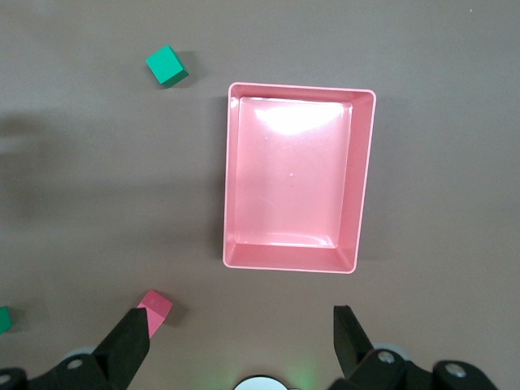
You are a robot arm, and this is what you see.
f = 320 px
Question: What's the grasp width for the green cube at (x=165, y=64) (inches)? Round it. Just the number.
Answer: 2

